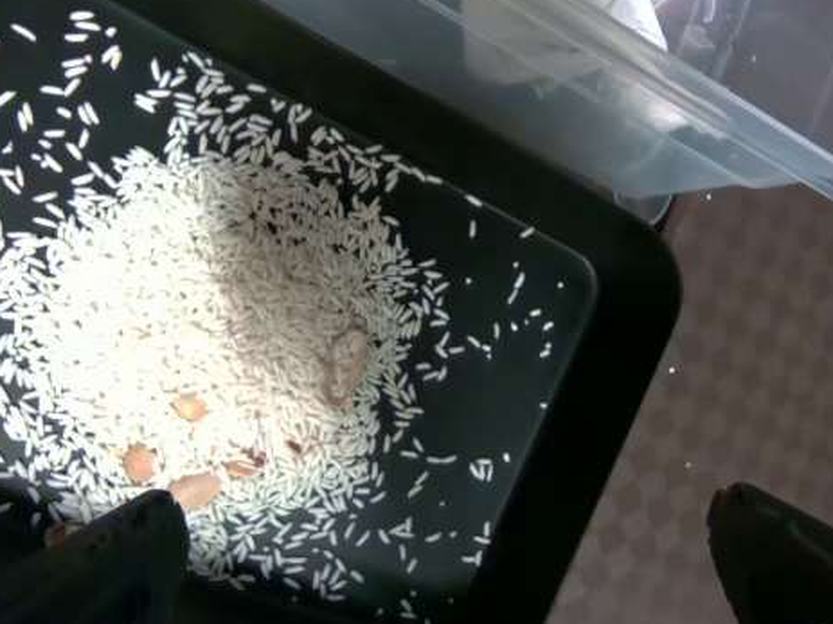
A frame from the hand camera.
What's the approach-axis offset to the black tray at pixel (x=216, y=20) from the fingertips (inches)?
around 5.2 in

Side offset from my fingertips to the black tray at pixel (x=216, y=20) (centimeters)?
left 7.1 cm

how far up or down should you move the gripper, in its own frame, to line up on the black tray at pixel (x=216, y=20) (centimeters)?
up 7.4 cm

